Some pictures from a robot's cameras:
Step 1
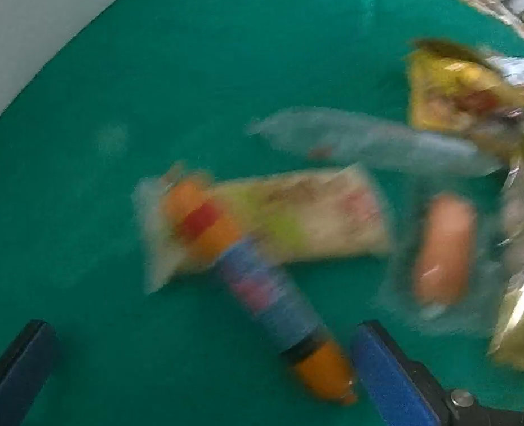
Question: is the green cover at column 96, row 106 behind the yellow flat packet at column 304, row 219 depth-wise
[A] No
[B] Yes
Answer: B

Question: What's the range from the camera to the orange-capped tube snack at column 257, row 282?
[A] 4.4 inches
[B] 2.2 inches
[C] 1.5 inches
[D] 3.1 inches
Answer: A

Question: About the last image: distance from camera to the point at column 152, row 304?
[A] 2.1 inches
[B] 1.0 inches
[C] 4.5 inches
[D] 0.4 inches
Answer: C

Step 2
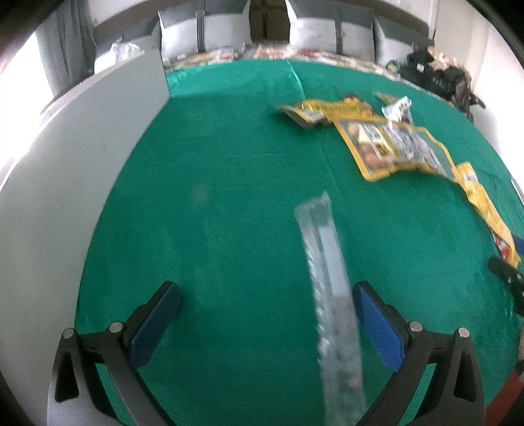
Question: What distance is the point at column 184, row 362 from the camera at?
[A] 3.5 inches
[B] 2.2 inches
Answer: A

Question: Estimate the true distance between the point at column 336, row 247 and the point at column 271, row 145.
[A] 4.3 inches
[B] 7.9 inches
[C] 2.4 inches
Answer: A

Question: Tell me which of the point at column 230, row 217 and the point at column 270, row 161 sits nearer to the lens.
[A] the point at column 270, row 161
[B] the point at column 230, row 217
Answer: B

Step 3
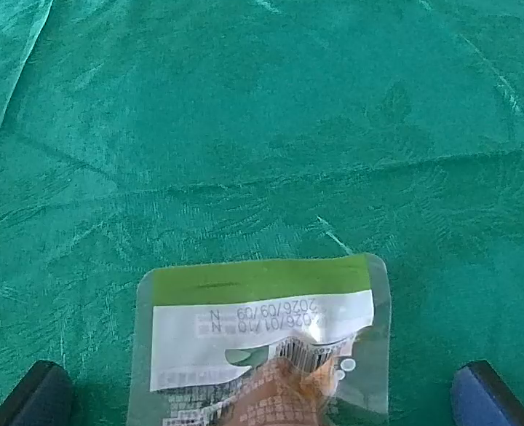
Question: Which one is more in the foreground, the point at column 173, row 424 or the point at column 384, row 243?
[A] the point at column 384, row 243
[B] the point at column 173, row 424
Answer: B

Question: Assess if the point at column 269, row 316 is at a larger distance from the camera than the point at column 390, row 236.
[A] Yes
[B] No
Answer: B

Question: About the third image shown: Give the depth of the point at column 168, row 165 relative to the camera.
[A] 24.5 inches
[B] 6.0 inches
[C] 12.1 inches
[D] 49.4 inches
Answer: B

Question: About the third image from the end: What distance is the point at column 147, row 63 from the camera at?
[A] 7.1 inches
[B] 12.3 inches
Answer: A

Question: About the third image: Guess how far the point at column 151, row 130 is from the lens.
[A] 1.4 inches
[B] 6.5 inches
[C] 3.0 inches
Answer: B

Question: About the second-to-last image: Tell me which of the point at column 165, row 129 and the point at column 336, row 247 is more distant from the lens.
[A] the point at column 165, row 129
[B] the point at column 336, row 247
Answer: A

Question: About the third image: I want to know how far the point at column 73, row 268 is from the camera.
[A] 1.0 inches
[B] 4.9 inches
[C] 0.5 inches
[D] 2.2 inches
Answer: B

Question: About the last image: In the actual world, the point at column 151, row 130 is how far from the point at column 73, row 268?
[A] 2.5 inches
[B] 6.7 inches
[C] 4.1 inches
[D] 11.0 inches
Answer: A

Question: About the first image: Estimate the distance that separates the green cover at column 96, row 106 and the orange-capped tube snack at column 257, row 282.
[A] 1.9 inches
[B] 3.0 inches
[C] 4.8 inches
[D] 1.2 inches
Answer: C

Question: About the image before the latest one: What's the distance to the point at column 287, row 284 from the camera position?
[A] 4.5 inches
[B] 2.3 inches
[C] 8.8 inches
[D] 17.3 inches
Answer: A

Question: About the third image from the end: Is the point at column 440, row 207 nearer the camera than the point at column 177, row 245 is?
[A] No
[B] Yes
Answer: A

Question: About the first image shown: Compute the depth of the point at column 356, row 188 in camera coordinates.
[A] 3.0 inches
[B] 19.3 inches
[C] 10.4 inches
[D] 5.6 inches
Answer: D

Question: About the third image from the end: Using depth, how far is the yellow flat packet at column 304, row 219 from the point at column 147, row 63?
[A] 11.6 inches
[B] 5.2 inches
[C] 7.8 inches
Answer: B

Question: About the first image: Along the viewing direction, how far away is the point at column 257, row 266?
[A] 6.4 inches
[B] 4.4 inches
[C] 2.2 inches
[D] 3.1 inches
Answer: B

